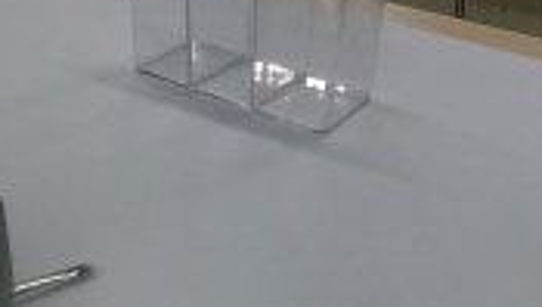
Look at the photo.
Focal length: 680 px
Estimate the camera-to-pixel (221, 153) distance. 12.4 inches
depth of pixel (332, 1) 11.7 inches
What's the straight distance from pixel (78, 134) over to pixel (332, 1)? 5.3 inches
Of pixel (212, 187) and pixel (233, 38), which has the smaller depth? Pixel (212, 187)
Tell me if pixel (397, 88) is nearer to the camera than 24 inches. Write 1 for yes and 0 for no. 1
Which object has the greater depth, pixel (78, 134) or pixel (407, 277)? Pixel (78, 134)
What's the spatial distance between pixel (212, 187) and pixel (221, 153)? 1.2 inches
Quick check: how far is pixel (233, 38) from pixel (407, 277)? 6.0 inches
